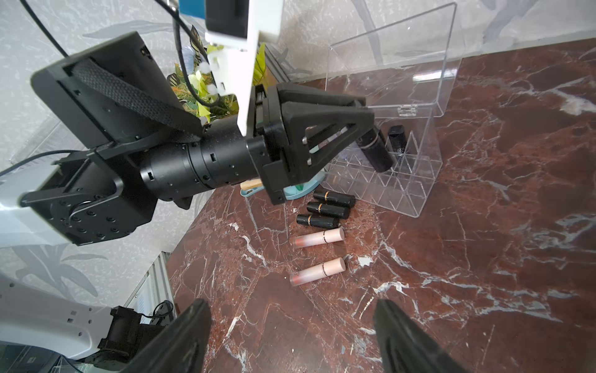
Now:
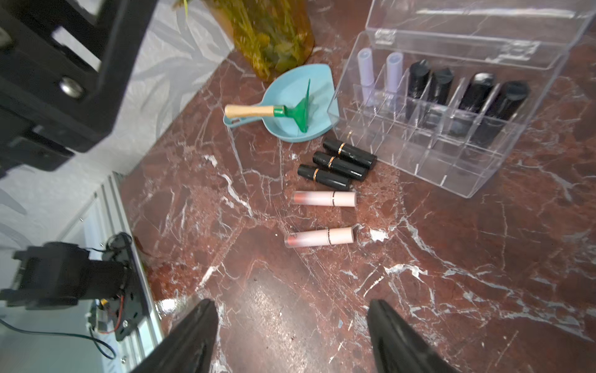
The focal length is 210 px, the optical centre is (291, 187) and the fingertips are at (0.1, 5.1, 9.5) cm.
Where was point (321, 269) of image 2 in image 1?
[323, 301]
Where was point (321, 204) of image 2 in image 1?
[316, 244]
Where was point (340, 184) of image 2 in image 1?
[328, 224]
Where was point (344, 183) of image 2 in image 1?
[331, 222]
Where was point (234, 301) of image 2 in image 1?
[254, 346]
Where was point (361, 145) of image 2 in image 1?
[341, 190]
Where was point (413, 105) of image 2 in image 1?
[368, 153]
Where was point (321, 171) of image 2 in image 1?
[314, 216]
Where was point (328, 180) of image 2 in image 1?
[320, 222]
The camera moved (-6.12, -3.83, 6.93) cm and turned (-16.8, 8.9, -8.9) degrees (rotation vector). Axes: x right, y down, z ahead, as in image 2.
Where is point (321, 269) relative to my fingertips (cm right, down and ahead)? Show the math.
Match in image 1: (323, 301)
Lens distortion: small
With the camera's turn undone = (323, 301) rotated by (16.8, -8.9, 8.9) degrees = (277, 231)
Parallax in x = 277 - 321 = -44 px
Pixels from centre = 277 - 291 = -14 px
Depth = (focal length × move right - pixels from centre × move ahead) / parallax = (210 × (-6.12) - (-14) × 6.93) / (-44) = (-1285.2 - (-97.02)) / (-44) = -1188.18 / (-44) = 27.0 cm
Right of the camera ≈ 3.9 cm
Down from the camera ≈ 9.8 cm
From the fingertips = (right, down, depth) - fingertips = (3.9, 9.8, 27.0) - (0.1, 5.1, 9.5) = (3.8, 4.7, 17.5) cm
Between the fingers? no
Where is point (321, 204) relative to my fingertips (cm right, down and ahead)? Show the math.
Match in image 1: (316, 244)
Lens distortion: small
With the camera's turn undone = (316, 244) rotated by (16.8, -8.9, 8.9) degrees = (279, 182)
Parallax in x = 279 - 321 = -42 px
Pixels from centre = 279 - 291 = -12 px
Depth = (focal length × move right - pixels from centre × move ahead) / parallax = (210 × (-6.12) - (-12) × 6.93) / (-42) = (-1285.2 - (-83.16)) / (-42) = -1202.04 / (-42) = 28.6 cm
Right of the camera = (x - centre x) × depth / focal length = (321 - 291) × 28.6 / 210 = 4.1 cm
Down from the camera = (y - centre y) × depth / focal length = (204 - 187) × 28.6 / 210 = 2.3 cm
From the fingertips = (right, down, depth) - fingertips = (4.1, 2.3, 28.6) - (0.1, 5.1, 9.5) = (4.0, -2.8, 19.1) cm
Between the fingers? no
